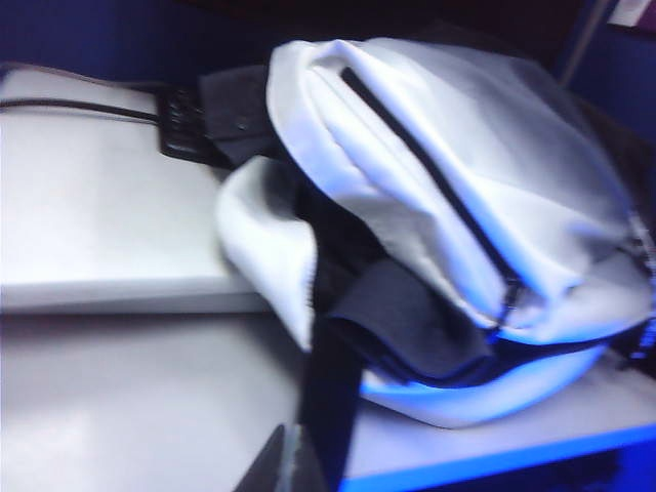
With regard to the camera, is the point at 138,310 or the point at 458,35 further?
the point at 458,35

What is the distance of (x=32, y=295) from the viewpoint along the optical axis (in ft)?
0.89

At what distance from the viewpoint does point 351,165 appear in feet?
0.97

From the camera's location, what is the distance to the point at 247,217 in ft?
1.07

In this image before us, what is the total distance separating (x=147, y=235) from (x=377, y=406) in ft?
0.69

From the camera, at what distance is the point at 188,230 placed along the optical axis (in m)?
0.36

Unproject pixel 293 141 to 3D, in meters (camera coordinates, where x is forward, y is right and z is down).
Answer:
(0.296, -0.027, -0.067)

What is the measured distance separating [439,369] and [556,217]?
0.17m

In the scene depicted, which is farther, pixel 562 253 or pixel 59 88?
pixel 59 88

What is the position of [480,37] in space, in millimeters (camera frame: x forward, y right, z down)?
(533, 163, -239)

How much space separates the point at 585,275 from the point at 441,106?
18.7 centimetres

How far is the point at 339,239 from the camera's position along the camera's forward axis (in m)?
0.36

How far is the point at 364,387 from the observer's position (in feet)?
0.95

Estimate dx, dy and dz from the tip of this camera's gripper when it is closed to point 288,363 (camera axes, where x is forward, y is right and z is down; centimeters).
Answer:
(25.0, -2.6, 4.8)

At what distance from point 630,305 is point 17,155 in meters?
0.52

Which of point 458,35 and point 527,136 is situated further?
point 458,35

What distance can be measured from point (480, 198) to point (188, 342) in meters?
0.23

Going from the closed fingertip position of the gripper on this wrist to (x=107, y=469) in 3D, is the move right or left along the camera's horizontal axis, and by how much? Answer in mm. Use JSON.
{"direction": "left", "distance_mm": 110}

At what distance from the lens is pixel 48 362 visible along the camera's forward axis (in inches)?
11.37

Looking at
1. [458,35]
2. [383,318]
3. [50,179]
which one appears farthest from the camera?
[458,35]

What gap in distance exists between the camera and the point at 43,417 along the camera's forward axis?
0.840 ft

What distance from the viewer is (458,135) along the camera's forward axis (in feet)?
1.10

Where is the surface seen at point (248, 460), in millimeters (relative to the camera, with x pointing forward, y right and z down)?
(269, -51, 123)

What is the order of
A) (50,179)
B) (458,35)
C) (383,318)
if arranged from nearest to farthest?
(383,318) < (50,179) < (458,35)

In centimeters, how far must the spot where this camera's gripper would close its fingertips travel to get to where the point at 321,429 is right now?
18.9

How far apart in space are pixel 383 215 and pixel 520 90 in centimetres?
22.0

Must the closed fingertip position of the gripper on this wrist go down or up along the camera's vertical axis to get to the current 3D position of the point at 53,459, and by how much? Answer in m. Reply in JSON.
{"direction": "down", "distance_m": 0.071}
